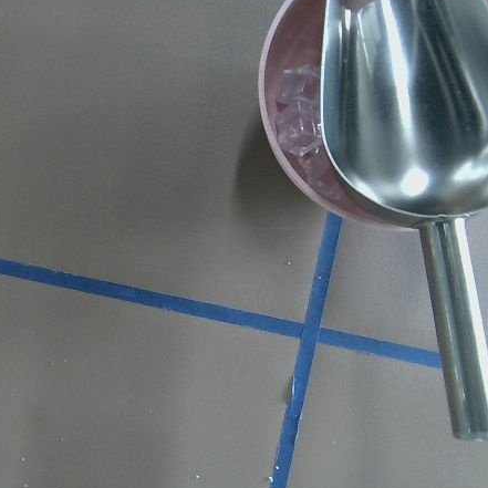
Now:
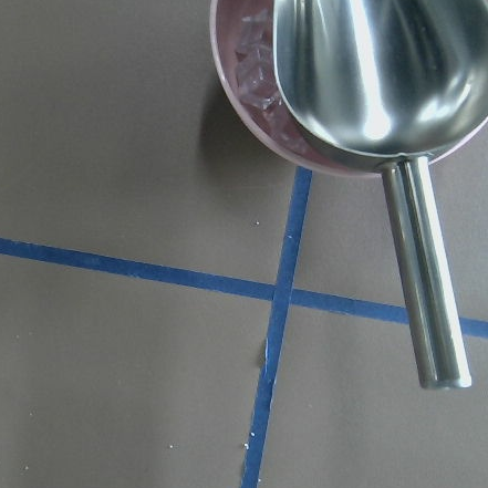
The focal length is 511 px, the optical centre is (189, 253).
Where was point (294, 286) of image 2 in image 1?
[322, 325]
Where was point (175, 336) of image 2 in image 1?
[205, 369]
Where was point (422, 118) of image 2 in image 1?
[456, 177]
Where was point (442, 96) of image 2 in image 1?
[476, 157]
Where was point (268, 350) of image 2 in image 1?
[295, 386]
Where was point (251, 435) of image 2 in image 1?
[276, 468]
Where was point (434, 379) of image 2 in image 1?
[467, 430]
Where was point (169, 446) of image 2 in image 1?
[195, 476]
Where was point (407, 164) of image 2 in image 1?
[446, 224]
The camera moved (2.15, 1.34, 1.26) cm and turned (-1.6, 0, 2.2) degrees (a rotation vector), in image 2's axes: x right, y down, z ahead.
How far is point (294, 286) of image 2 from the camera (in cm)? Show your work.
In image 1: (322, 325)
Lens distortion: small
Corrected for the turn = (322, 325) rotated by (1.6, 0, -2.2) degrees = (324, 305)
Shift in x = 324 - 294 = 30 px
Pixels from centre = 324 - 189 = 135 px
Depth = (focal length * move right - pixels from centre * move ahead) / shift = (511 * 2.15 - 135 * 1.26) / 30 = (1098.65 - 170.1) / 30 = 928.55 / 30 = 31.0 cm
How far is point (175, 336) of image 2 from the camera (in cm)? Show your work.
In image 1: (205, 369)
Lens distortion: small
Corrected for the turn = (205, 369) rotated by (1.6, 0, -2.2) degrees = (209, 353)
Shift in x = 209 - 175 = 34 px
Pixels from centre = 209 - 189 = 20 px
Depth = (focal length * move right - pixels from centre * move ahead) / shift = (511 * 2.15 - 20 * 1.26) / 34 = (1098.65 - 25.2) / 34 = 1073.45 / 34 = 31.6 cm
